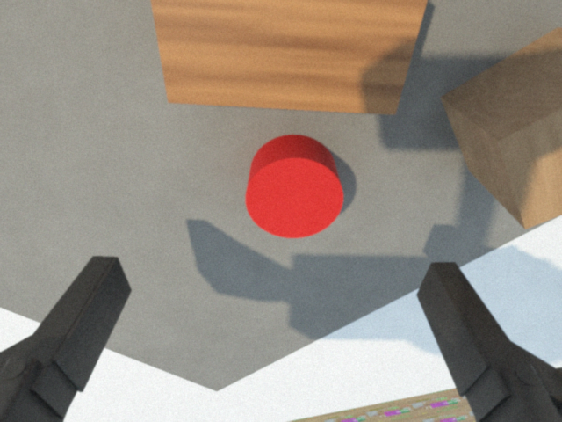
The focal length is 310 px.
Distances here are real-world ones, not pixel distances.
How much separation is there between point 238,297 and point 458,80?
0.154m

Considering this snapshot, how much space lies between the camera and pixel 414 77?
110 mm

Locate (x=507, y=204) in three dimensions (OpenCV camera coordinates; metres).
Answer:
(0.078, -0.002, 0.105)

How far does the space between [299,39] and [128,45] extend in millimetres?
61

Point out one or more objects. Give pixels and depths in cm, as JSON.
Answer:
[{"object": "block", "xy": [288, 53], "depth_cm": 8.5}, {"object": "cylinder", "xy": [293, 187], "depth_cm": 11.4}, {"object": "cube", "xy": [515, 129], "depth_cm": 8.2}]

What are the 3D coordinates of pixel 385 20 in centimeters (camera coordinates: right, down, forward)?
(2.8, -5.0, 8.0)

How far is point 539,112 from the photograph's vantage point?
0.081 m

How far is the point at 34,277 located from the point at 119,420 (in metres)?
0.217

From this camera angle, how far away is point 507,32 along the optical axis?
0.101 meters

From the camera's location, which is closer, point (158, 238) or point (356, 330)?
point (158, 238)

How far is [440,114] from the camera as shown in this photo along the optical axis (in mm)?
118

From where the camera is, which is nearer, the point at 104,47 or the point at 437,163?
the point at 104,47

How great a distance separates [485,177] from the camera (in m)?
0.114

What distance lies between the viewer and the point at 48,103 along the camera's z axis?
0.116 m

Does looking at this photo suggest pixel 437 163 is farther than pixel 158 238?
No

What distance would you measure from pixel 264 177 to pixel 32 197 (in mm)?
114

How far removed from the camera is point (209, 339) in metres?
0.215

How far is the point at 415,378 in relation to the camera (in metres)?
0.249
